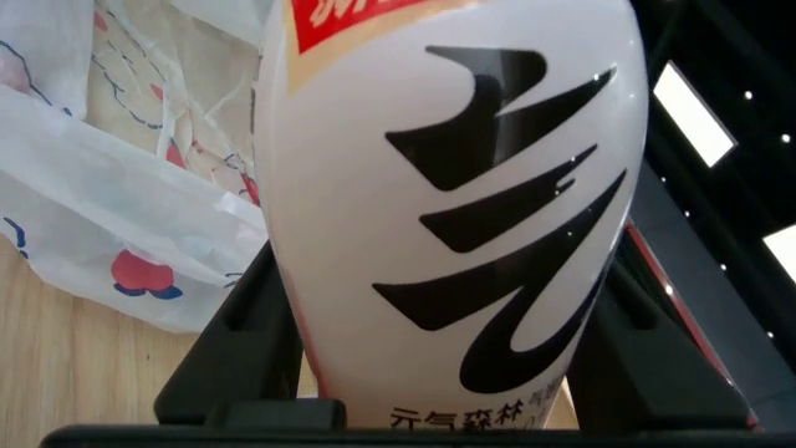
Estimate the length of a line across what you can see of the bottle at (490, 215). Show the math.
Physical size: about 6.0 cm
Edges: (265, 215), (626, 215)
Size in the image = 626 - 265 = 361 px
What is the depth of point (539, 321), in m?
0.071
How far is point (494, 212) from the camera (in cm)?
6.0
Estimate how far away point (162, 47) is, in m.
0.292
